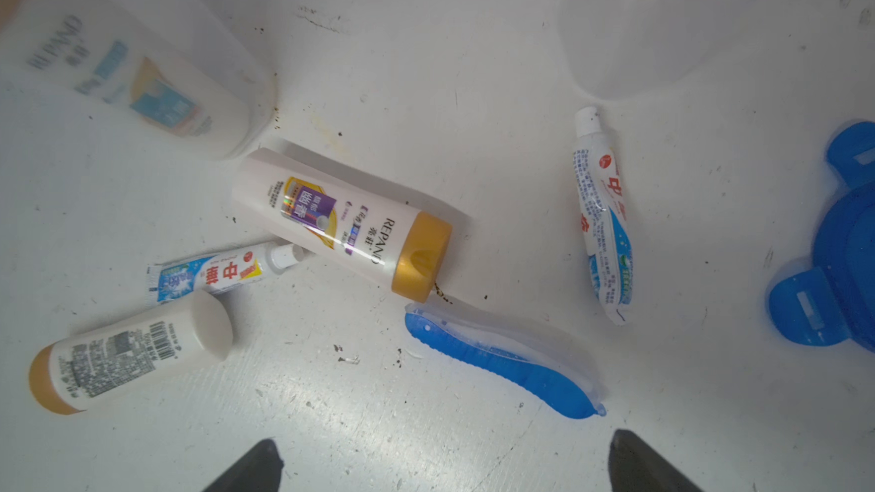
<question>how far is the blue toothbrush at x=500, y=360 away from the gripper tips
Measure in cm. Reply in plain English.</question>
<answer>The gap is 8.5 cm.</answer>
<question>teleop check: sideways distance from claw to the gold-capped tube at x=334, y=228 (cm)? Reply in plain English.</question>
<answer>About 4.7 cm to the left.</answer>
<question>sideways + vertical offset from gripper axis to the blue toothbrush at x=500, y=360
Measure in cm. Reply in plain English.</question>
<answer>The gripper should go 3.7 cm to the right and 2.9 cm down.</answer>
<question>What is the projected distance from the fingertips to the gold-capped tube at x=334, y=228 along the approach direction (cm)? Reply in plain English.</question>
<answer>Approximately 9.7 cm.</answer>
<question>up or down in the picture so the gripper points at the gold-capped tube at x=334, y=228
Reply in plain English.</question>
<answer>Move the hand up.</answer>
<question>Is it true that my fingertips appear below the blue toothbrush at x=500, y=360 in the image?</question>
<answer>Yes.</answer>
